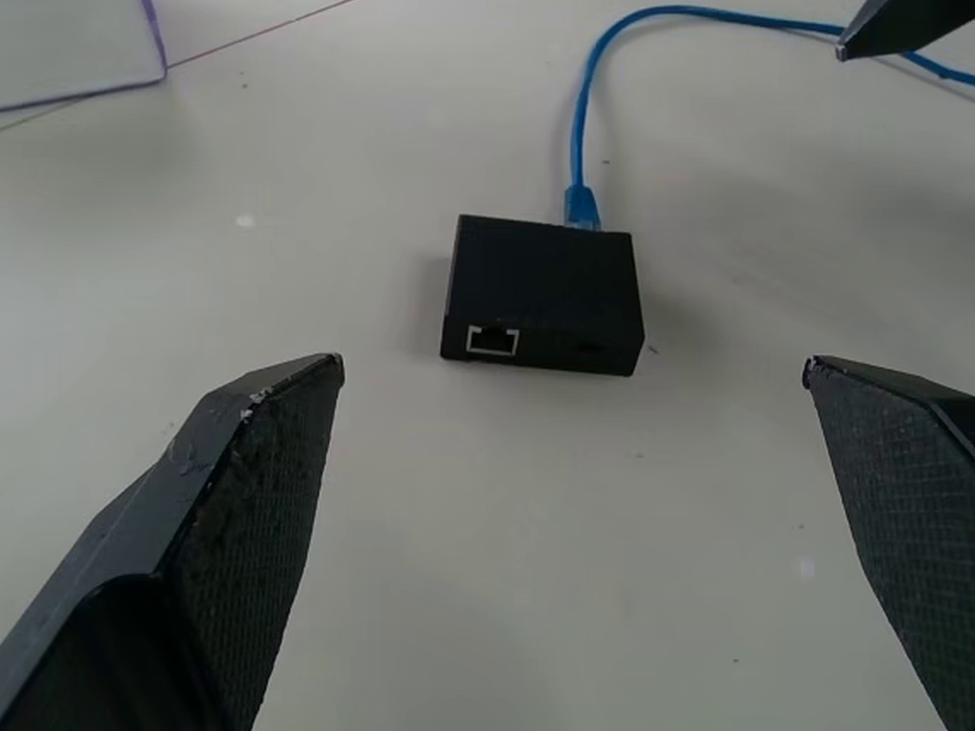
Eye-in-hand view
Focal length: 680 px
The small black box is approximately 5.4 cm in width.
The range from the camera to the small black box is 19.0 cm.
